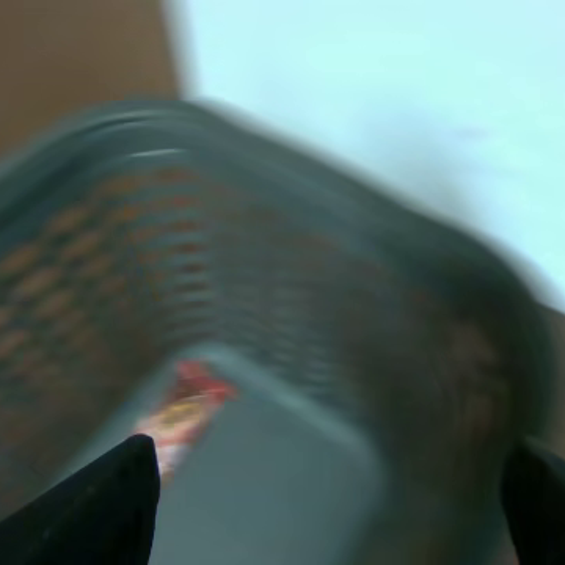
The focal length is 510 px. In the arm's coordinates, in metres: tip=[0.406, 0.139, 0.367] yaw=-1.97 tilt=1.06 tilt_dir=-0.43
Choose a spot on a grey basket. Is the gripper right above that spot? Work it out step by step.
Grey basket: at (159, 242)
Where the gripper would land: below the image
Gap right in the image ≈ -0.113 m
Gap up in the image ≈ 0.217 m
Image right, in the arm's axes = (cos(yaw), sin(yaw)) = (cos(-1.97), sin(-1.97)) = (-0.389, -0.921)
Image up, in the arm's axes = (-sin(yaw), cos(yaw)) = (0.921, -0.389)
Move = gap right * image right + gap up * image up = -0.113 * (-0.389, -0.921) + 0.217 * (0.921, -0.389) = (0.244, 0.020) m
Target = tip + move = (0.406, 0.139) + (0.244, 0.020) = (0.650, 0.159) m
Length of the move = sqrt(0.244^2 + 0.020^2) = 0.245 m
Lined up (within 0.02 m)? 0.245 >= 0.02, so no
